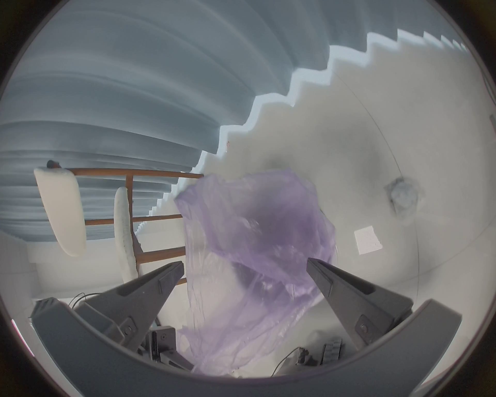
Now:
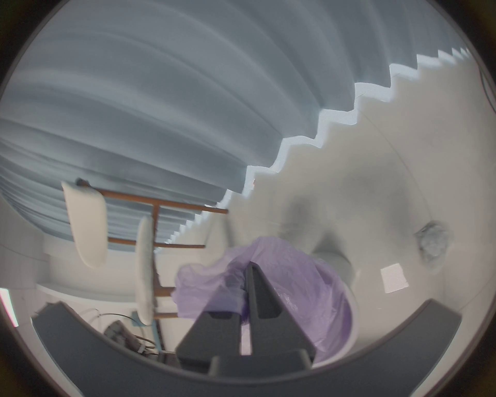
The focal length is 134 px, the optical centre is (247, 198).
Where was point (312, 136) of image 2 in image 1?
[284, 93]
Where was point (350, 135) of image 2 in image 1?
[322, 94]
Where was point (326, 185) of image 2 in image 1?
[299, 140]
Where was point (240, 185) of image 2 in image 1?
[214, 146]
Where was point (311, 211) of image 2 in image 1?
[285, 166]
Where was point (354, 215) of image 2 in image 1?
[326, 167]
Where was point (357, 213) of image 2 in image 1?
[329, 165]
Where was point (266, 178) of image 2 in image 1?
[239, 138]
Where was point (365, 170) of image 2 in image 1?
[336, 126]
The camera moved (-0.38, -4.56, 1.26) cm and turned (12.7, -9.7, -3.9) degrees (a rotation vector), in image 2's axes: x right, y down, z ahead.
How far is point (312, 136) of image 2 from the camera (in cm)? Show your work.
Match in image 1: (284, 93)
Lens distortion: too large to triangulate
Depth by eye ≈ 43.8 cm
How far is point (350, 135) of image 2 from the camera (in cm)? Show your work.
Match in image 1: (322, 94)
Lens distortion: too large to triangulate
Depth by eye ≈ 34.0 cm
